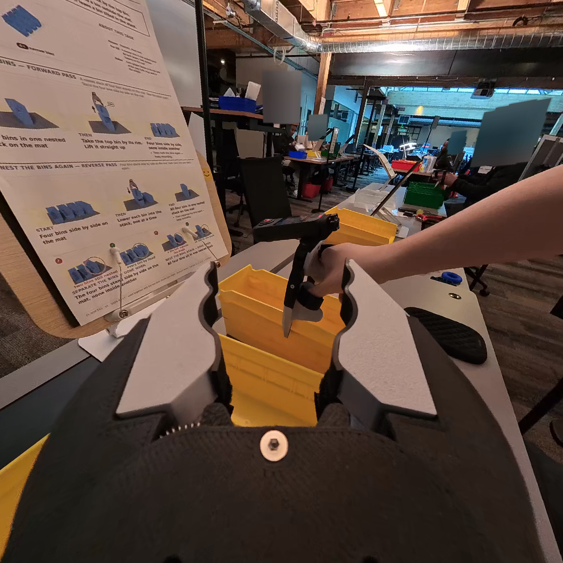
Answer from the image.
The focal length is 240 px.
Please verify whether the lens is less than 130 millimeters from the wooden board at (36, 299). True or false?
false

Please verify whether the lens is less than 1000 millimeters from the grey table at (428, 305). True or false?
true

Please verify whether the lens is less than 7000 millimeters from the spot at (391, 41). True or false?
true

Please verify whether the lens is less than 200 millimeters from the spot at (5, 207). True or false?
false

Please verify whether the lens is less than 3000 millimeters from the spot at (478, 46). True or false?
false

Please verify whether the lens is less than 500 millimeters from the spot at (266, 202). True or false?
false

